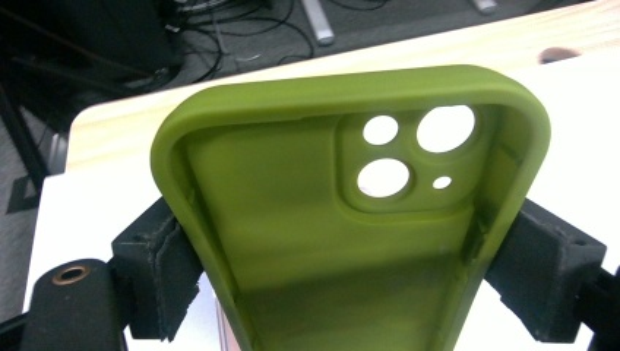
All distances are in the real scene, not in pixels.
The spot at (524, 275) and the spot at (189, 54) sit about 153.0 cm from each other.
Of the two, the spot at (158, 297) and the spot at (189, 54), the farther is the spot at (189, 54).
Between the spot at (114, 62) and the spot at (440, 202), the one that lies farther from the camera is the spot at (114, 62).
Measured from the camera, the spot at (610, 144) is 28.4 cm away.
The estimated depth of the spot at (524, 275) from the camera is 7.2 cm.
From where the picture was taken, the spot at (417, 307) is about 9.9 cm away.
